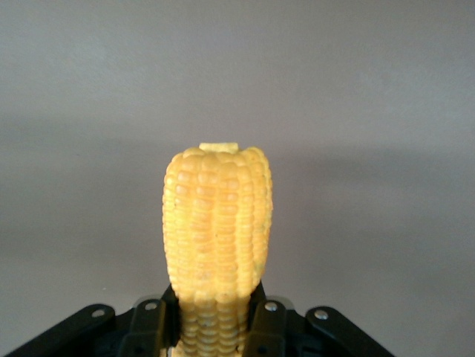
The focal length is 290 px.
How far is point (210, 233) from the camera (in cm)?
11.6
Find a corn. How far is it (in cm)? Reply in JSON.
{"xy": [218, 184], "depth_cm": 11.4}
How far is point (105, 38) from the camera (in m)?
0.249
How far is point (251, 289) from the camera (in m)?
0.130
